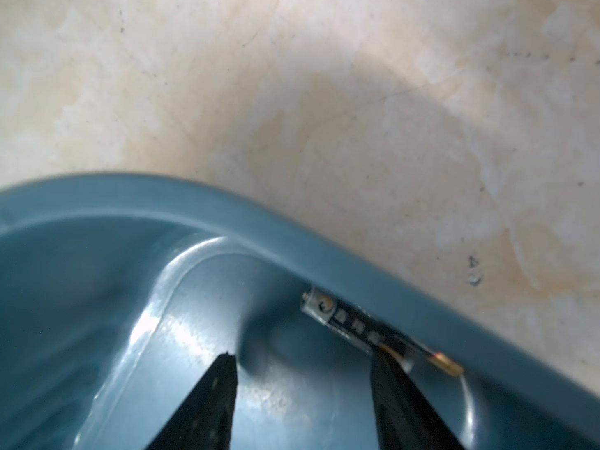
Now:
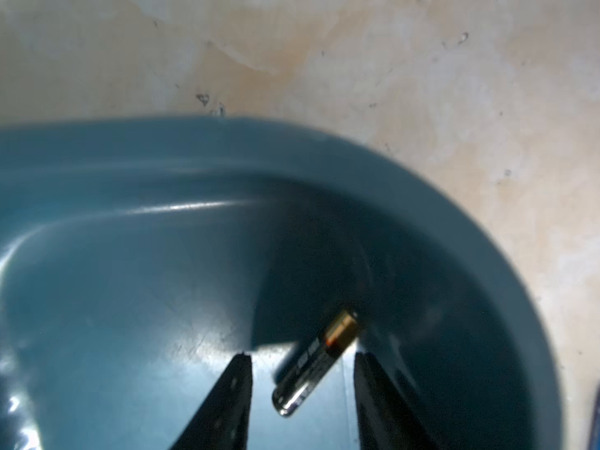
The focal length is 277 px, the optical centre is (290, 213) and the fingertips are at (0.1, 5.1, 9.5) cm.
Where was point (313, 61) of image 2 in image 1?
[566, 298]
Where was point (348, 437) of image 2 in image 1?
out of view
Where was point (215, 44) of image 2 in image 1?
[510, 234]
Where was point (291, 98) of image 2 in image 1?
[532, 311]
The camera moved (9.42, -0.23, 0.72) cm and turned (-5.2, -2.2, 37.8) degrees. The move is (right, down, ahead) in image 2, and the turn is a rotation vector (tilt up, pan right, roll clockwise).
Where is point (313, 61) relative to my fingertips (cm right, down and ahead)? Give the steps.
Same point in image 1: (566, 298)
Lens distortion: small
Without the rotation = (566, 298) rotated by (5.2, 2.2, -37.8) degrees = (575, 78)
Shift in x = 575 − 313 = 262 px
Pixels from centre = 575 − 290 = 285 px
Depth = (focal length × move right − pixels from centre × move ahead) / shift = (277 × 9.42 − 285 × 0.72) / 262 = (2609.34 − 205.2) / 262 = 2404.14 / 262 = 9.2 cm
Right of the camera ≈ 0.8 cm
Down from the camera ≈ -4.7 cm
From the fingertips = (right, down, depth) − fingertips = (0.8, -4.7, 9.2) − (0.1, 5.1, 9.5) = (0.7, -9.8, -0.3) cm
Would the fingertips close on that exact spot? no
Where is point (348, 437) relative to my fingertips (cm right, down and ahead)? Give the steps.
Same point in image 1: out of view, so can't triangulate
Depth by eye ≈ 11.5 cm
Right of the camera ≈ 2.4 cm
Down from the camera ≈ 8.7 cm
From the fingertips = (right, down, depth) − fingertips = (2.4, 8.7, 11.5) − (0.1, 5.1, 9.5) = (2.3, 3.6, 2.0) cm
Would the fingertips close on that exact spot? no
